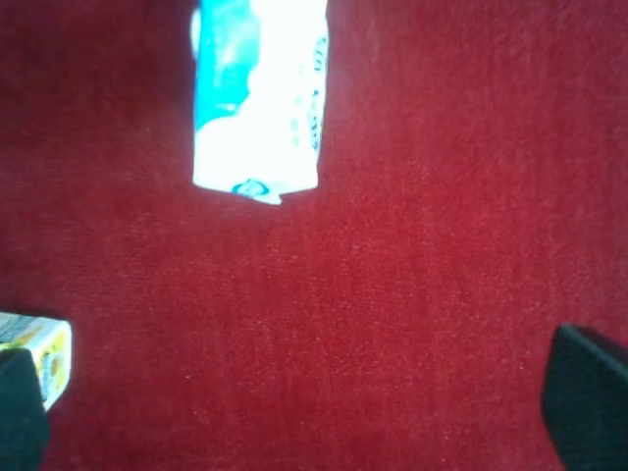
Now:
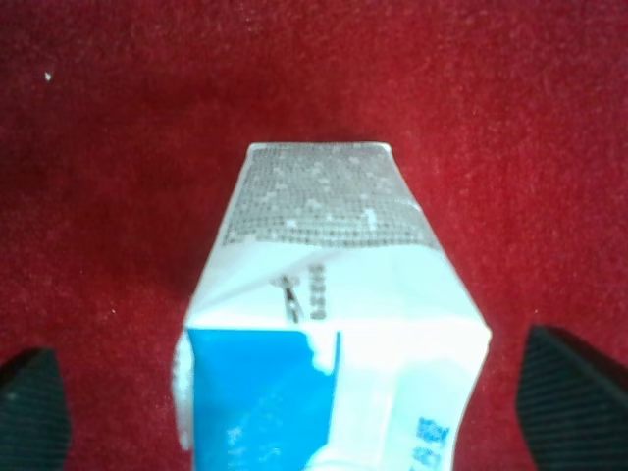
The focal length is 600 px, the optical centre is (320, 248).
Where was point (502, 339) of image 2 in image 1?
[400, 167]
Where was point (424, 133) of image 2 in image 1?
[347, 16]
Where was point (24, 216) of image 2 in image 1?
[93, 57]
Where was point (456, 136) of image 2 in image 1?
[368, 19]
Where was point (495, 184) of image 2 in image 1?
[393, 54]
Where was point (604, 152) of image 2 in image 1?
[461, 35]
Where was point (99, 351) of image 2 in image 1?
[132, 159]
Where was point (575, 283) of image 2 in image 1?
[447, 128]
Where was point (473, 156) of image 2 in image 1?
[378, 33]
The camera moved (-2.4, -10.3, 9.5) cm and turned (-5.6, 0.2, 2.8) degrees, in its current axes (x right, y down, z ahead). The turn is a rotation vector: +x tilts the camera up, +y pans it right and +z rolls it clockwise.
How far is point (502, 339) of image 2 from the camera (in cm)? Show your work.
In image 1: (400, 167)
Lens distortion: small
Corrected for the turn = (400, 167) rotated by (5.6, -0.2, -2.8) degrees = (394, 103)
Parallax in y = 103 − 339 = -236 px
Pixels from centre = 103 − 248 = -145 px
Depth = (focal length × move down − pixels from centre × move ahead) ÷ parallax = (600 × (-10.3) − (-145) × 9.5) ÷ (-236) = (-6180 − (-1377.5)) ÷ (-236) = -4802.5 ÷ (-236) = 20.3 cm
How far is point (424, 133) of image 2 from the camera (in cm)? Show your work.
In image 1: (347, 16)
Lens distortion: small
Corrected for the turn = (347, 16) rotated by (5.6, -0.2, -2.8) degrees = (333, -55)
Parallax in y = -55 − 133 = -188 px
Pixels from centre = -55 − 248 = -303 px
Depth = (focal length × move down − pixels from centre × move ahead) ÷ parallax = (600 × (-10.3) − (-303) × 9.5) ÷ (-188) = (-6180 − (-2878.5)) ÷ (-188) = -3301.5 ÷ (-188) = 17.6 cm
